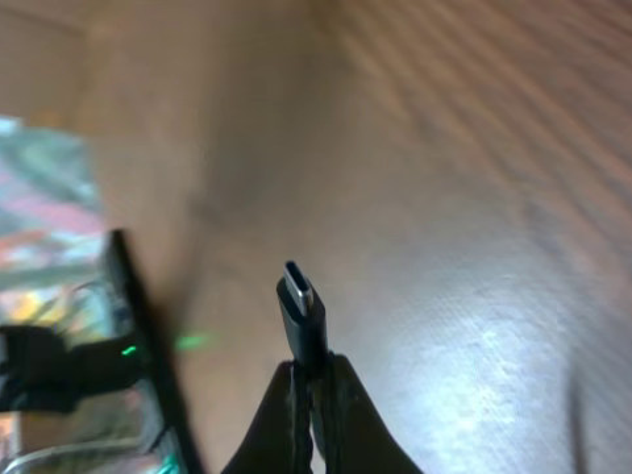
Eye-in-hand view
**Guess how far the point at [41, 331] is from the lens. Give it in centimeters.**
44.1

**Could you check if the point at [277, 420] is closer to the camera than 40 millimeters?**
No.

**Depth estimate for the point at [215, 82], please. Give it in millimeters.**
412

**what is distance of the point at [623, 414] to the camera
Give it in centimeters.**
17.2

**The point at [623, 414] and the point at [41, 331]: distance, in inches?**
19.5

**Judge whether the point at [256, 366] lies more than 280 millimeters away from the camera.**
Yes.

